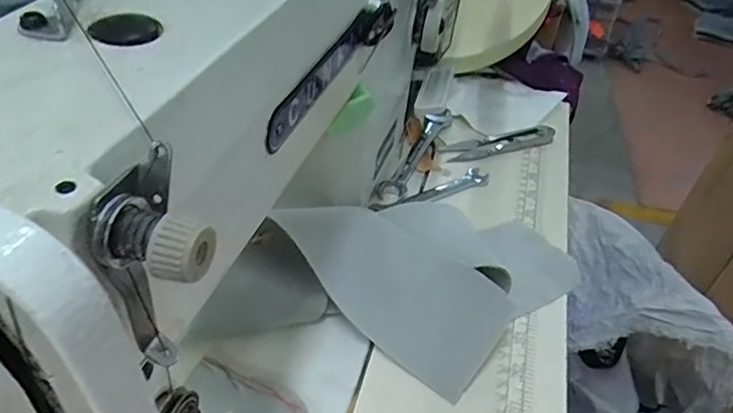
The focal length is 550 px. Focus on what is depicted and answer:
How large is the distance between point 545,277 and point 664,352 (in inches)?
25.87

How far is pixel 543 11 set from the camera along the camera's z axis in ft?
1.852

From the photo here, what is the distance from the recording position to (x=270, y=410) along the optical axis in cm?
30.6

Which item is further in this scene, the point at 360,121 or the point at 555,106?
the point at 555,106

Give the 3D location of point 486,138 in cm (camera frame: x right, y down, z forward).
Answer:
(11.3, -6.5, 52.1)

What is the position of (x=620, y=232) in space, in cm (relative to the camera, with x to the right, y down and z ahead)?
(44.6, 4.6, 96.6)

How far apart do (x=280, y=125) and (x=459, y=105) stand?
0.347m

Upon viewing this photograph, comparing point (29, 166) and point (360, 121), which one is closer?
point (29, 166)

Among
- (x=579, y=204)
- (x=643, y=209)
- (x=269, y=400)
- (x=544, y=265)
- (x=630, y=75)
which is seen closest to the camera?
(x=269, y=400)

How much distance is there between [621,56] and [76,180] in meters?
1.850

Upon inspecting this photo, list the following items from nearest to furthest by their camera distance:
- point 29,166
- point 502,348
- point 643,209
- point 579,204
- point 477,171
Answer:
1. point 29,166
2. point 502,348
3. point 477,171
4. point 579,204
5. point 643,209

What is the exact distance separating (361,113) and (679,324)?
0.604 meters

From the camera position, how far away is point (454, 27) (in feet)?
1.728

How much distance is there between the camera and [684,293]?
28.65 inches

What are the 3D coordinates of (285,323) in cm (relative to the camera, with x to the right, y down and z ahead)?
(-5.1, 7.4, 34.8)

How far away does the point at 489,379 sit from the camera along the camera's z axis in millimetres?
339

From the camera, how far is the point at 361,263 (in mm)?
373

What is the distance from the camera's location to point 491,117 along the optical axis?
532 mm

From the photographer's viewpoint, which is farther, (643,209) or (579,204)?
(643,209)

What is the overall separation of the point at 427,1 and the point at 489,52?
194mm

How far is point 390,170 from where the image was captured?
1.567 feet

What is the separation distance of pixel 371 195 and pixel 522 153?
15.5cm

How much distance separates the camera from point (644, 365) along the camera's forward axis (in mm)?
969
